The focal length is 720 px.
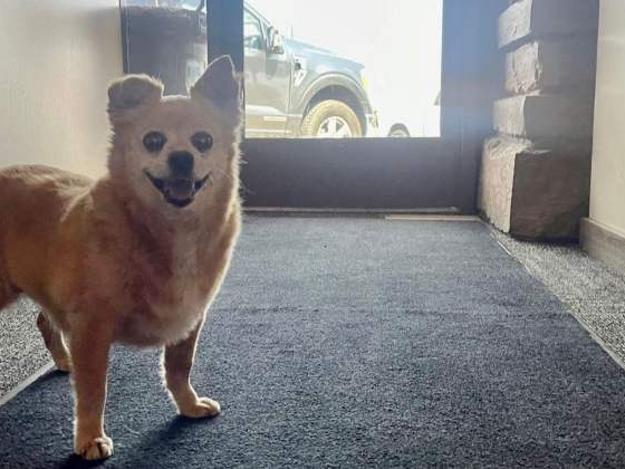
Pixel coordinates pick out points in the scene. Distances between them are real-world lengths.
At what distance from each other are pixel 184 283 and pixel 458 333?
97 cm

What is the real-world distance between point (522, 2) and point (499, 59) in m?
0.70

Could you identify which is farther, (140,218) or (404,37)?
(404,37)

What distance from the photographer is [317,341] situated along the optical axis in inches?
78.1

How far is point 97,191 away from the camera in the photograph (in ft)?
4.55

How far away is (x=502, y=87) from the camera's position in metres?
4.30

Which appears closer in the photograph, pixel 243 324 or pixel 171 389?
pixel 171 389

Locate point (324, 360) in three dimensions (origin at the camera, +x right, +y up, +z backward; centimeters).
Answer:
(3, -32, -182)

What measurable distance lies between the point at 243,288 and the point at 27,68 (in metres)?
1.49

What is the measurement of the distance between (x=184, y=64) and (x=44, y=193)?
3.07 meters

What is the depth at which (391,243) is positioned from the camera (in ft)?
11.5

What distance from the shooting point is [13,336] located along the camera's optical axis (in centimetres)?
201

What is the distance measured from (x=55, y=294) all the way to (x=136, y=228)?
0.21 metres

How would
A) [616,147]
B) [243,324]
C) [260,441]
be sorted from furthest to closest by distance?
[616,147] > [243,324] > [260,441]

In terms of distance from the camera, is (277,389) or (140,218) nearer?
(140,218)

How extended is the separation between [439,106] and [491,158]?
0.61 m

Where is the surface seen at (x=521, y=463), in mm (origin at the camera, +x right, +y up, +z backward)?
(364, -400, -1261)

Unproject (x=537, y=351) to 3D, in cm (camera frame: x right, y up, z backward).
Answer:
(58, -30, -187)

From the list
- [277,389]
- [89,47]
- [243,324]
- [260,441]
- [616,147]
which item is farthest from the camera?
[89,47]

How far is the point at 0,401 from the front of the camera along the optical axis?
152cm

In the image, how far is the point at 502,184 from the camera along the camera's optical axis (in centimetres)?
373

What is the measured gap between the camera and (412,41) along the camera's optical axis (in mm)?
4577

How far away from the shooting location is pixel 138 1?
4468mm
